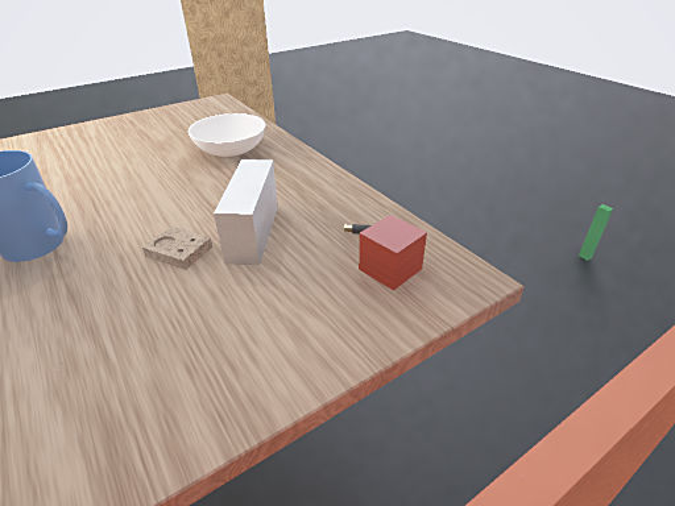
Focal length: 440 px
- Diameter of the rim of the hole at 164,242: 29 millimeters
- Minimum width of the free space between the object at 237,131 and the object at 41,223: 278 millimeters
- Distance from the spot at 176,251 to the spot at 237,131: 425 millimeters
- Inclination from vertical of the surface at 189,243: 90 degrees
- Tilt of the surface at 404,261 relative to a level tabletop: 90 degrees
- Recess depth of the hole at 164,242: 4 millimeters
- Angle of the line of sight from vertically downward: 53 degrees
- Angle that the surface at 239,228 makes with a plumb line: 0 degrees
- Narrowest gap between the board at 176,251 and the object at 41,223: 103 millimeters
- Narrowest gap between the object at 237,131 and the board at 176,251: 233 millimeters
